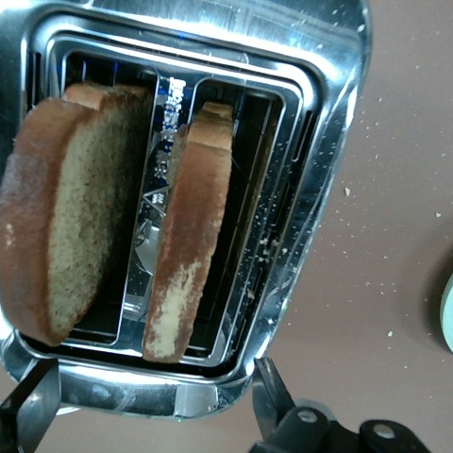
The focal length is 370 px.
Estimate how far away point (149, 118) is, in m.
0.177
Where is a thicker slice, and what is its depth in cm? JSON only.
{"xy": [68, 236], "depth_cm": 13.3}
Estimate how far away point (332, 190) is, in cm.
35.0
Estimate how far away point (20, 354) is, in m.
0.195
